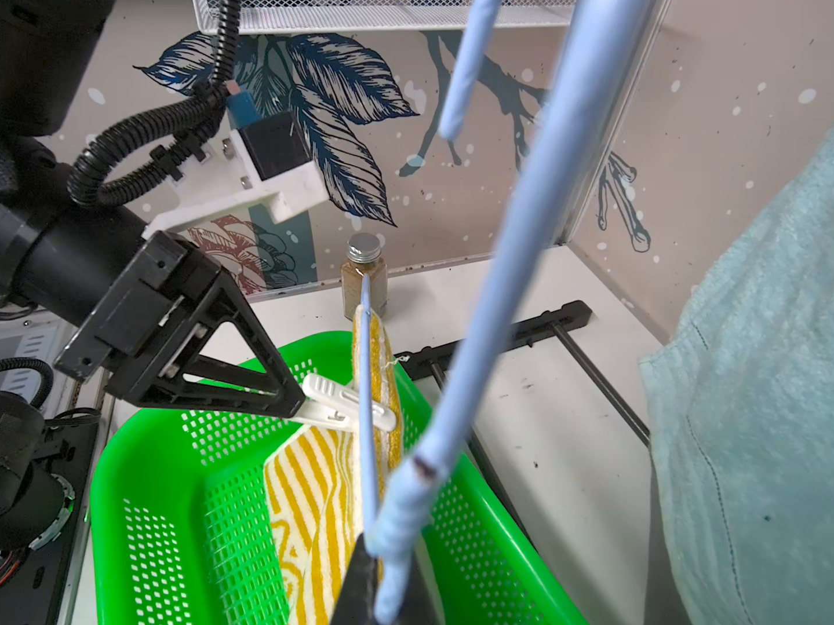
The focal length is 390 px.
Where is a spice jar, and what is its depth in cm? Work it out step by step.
Location: (364, 262)
Edges: (341, 276), (386, 276)
Span in pixels = 386 - 341 = 45 px
Physical span ≈ 5.8 cm
Distance from the camera = focal length * physical span / span in pixels = 390 * 5.8 / 45 = 50.3 cm
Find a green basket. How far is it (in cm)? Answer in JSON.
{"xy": [190, 595], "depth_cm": 32.5}
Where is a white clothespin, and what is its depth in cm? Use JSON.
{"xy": [330, 409], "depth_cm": 22.2}
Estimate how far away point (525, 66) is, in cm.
54.1
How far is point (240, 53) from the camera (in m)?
0.443
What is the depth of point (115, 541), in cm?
27.8
